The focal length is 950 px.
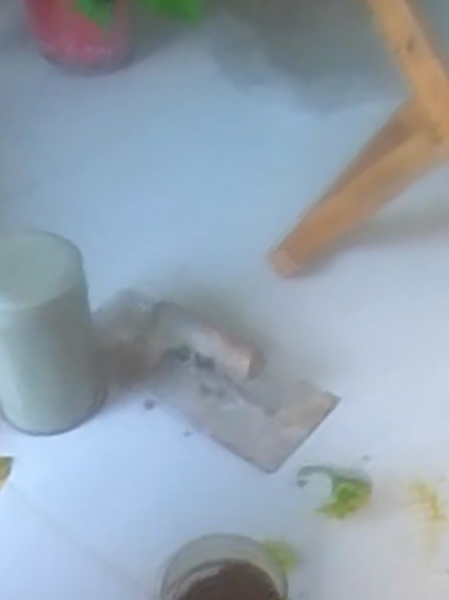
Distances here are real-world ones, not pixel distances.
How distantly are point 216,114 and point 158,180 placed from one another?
10.5 centimetres

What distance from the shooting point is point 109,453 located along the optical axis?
2.411 ft

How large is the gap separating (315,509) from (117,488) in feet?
0.48

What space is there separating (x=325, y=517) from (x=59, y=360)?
21.7cm

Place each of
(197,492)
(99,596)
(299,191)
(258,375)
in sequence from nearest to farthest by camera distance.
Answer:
(99,596), (197,492), (258,375), (299,191)

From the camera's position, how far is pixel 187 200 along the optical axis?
1164 mm

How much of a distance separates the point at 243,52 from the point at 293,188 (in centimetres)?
17.6

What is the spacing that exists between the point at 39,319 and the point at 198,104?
57.2 cm

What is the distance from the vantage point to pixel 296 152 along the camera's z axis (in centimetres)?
117.6

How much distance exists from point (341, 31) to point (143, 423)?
644mm

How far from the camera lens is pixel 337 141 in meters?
1.16

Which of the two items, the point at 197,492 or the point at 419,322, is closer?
the point at 197,492

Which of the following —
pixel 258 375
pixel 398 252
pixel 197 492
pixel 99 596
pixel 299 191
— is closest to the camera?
pixel 99 596

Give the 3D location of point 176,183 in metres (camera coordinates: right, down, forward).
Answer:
(-0.057, -0.140, 1.169)

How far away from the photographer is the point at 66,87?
120.5cm

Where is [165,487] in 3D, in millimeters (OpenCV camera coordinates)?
(-44, 138, 700)

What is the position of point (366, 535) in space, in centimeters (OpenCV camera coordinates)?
(10.1, 16.7, 66.2)

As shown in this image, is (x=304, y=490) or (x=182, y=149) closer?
(x=304, y=490)

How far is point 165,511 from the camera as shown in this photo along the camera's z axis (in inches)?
26.81

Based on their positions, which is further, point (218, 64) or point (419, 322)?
point (218, 64)

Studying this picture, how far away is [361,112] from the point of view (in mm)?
1180

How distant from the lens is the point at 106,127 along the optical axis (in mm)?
1202

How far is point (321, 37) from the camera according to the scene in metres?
1.19
